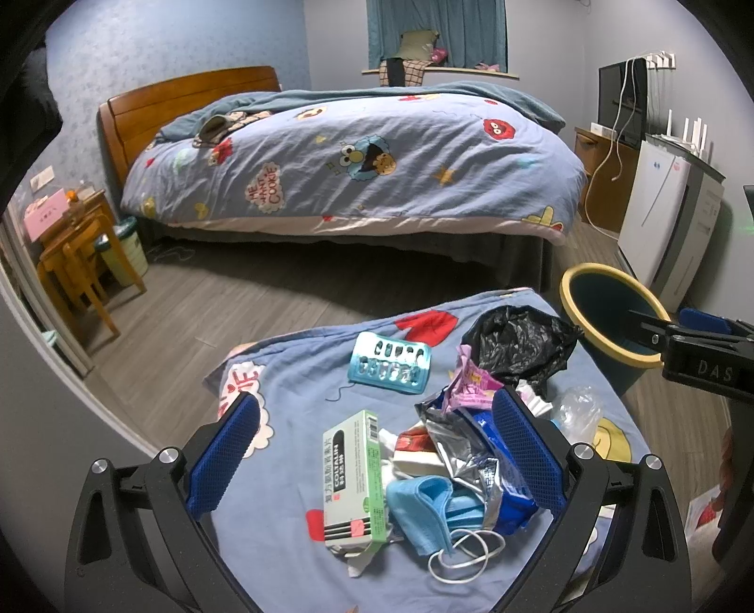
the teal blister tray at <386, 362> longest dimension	99 mm
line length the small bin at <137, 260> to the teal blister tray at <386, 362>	1385 mm
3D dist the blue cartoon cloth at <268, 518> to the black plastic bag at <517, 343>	346 mm
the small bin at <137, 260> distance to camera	1032 mm
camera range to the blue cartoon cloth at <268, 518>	224 mm
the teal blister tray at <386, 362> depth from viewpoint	361 mm
